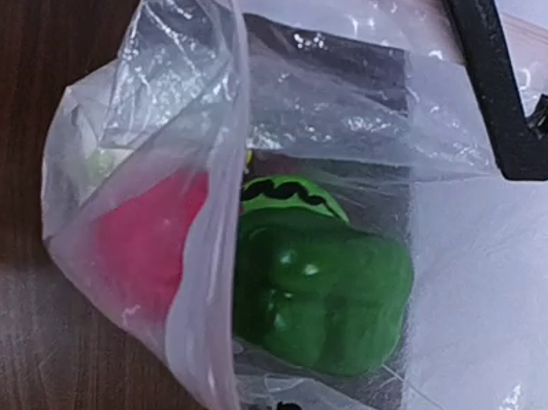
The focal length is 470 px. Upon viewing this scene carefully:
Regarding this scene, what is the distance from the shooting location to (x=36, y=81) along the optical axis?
1.000 feet

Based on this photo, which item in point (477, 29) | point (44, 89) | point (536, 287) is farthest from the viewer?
point (536, 287)

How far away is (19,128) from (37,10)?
0.09m

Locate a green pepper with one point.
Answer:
[322, 290]

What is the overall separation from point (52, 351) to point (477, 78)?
0.33 metres

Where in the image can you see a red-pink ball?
(150, 242)

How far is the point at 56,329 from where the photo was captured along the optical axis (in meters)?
0.31

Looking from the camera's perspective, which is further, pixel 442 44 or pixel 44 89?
pixel 44 89

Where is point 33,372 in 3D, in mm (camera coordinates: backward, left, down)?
(-293, 173, 124)

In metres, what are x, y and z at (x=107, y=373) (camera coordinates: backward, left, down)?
(-0.331, 0.128, 0.132)

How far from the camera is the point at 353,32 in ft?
0.32

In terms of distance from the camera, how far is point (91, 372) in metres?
0.32

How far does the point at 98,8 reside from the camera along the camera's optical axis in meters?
0.34

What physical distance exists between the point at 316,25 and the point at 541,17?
1.782 feet

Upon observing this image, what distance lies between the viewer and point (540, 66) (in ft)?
0.32

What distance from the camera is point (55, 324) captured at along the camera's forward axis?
1.012 feet

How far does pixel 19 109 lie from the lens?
297 millimetres

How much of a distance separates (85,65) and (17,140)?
81mm

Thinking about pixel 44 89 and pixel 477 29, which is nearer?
pixel 477 29
